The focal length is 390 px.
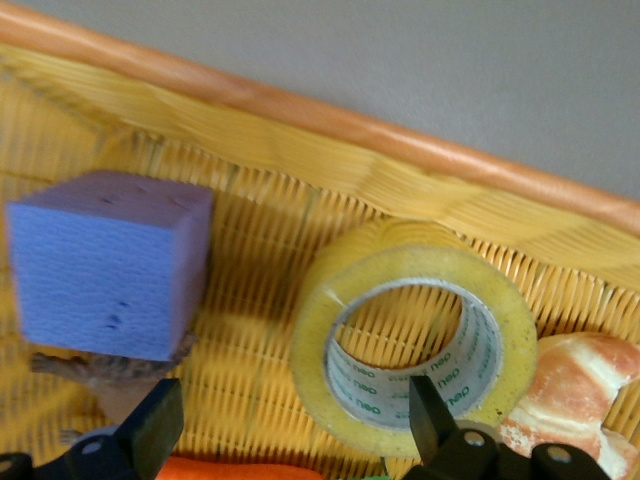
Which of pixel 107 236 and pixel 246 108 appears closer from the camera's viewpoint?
pixel 246 108

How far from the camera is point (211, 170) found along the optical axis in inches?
7.50

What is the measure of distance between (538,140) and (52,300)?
227 millimetres

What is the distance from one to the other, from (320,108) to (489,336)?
0.13 m

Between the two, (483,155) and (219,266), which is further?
(219,266)

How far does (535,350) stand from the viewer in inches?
6.76

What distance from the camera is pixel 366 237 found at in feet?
0.59

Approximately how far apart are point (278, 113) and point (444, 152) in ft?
0.17

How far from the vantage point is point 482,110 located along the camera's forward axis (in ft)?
0.61

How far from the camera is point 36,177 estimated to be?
16.6 cm

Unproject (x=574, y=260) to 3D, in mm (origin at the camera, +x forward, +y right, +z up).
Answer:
(180, 118, -9)

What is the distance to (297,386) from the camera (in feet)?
0.59

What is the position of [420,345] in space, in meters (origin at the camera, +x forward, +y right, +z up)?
(0.218, 0.055, -0.059)

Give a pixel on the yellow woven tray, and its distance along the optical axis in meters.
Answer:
(301,150), 0.143 meters

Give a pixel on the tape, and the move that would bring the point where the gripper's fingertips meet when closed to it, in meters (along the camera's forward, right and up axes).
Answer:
(415, 340), offset (0.055, 0.063, 0.004)

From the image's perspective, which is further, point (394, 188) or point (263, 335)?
point (263, 335)

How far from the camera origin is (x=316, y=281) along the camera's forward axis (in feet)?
0.56

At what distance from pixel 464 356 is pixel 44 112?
223 mm

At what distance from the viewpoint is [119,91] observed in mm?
132
